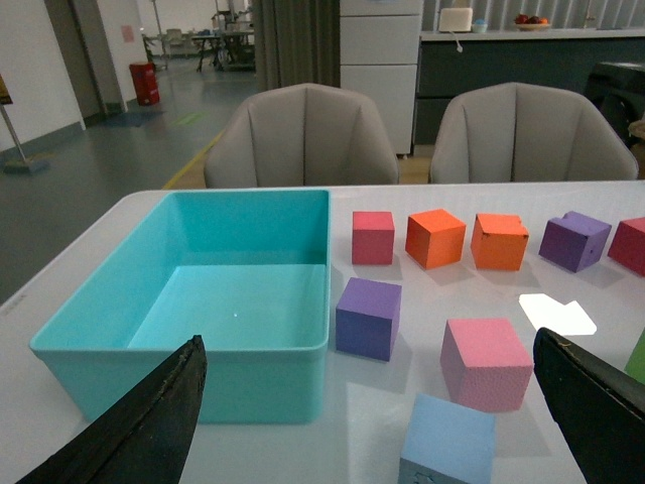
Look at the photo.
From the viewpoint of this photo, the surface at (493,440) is 28.0 cm away.
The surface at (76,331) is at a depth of 36.6 cm.
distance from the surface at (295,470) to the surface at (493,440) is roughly 15.9 cm
